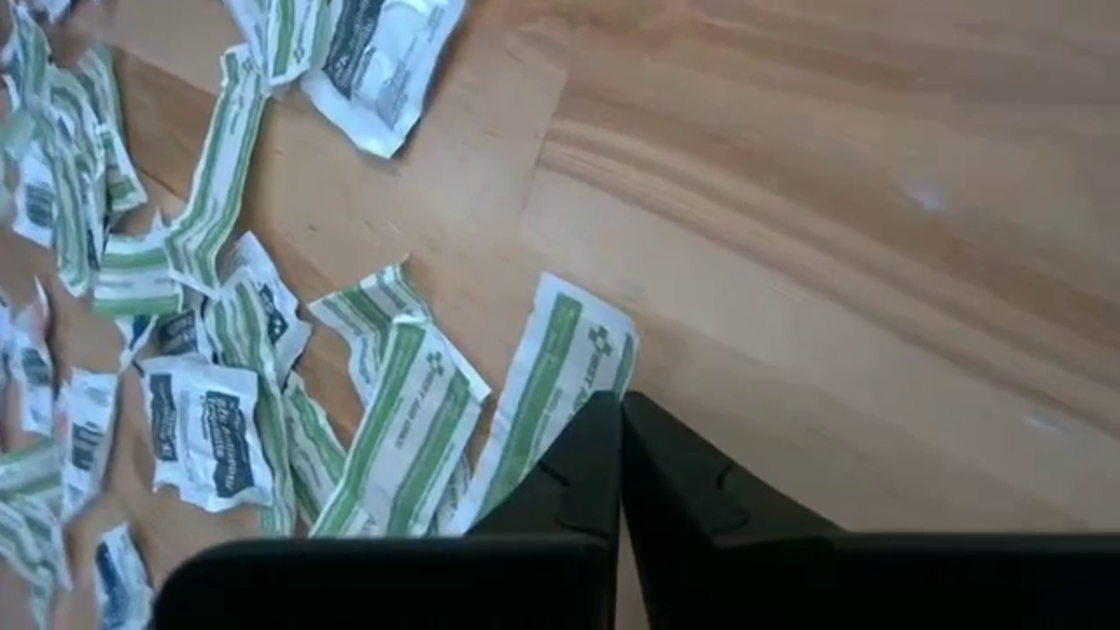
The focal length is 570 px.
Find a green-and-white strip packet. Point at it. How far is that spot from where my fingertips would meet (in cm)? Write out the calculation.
Where the fingertips would meet: pixel (625, 412), depth ≈ 10.9 cm
Green-and-white strip packet: pixel (203, 224), depth ≈ 19.2 cm
Ahead = object depth - fingertip depth = 19.2 - 10.9 = 8.3 cm
Right of the fingertips ≈ -13.6 cm
Down from the fingertips ≈ -4.9 cm
Total distance = √(ahead² + right² + down²) = √(8.3² + (-13.6)² + (-4.9)²) = 16.7 cm
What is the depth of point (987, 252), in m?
0.077
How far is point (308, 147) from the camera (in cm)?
16.8
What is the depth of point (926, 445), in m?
0.081
